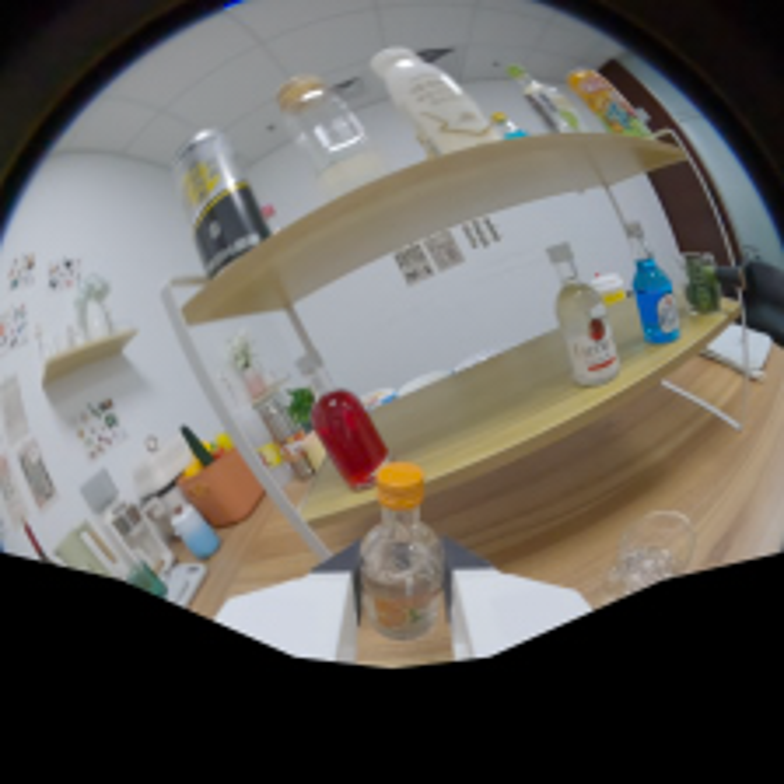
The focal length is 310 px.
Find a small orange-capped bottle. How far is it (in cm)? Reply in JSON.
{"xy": [400, 561], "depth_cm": 9.6}
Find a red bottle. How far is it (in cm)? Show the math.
Pixel: (348, 432)
Edges: (324, 440), (366, 415)
Span in the image = √((366 − 324)² + (440 − 415)²) = 49 px
Real span ≈ 3.2 cm
Distance from the camera = focal length × real span ÷ span in the image = 310 × 3.2 ÷ 49 = 20.2 cm
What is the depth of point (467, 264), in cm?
183.3
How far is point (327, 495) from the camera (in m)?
0.22
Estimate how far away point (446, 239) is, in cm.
178.8
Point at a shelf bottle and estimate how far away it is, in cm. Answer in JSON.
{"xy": [586, 330], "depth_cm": 16.5}
